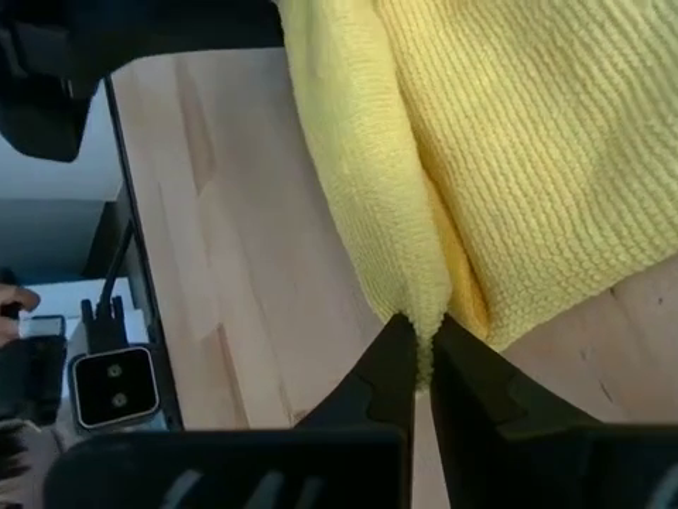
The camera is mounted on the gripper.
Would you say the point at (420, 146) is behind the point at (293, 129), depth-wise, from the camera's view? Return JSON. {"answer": false}
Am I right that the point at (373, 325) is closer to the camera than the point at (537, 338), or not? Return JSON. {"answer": false}
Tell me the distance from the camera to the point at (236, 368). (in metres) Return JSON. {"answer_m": 0.182}
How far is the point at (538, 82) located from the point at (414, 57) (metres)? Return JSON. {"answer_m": 0.035}
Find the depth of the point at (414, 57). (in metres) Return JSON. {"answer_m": 0.108}
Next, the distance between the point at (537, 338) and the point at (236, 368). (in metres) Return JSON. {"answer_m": 0.126}
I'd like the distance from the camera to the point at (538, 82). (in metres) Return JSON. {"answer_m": 0.083}
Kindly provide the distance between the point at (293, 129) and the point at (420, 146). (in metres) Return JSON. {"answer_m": 0.049}
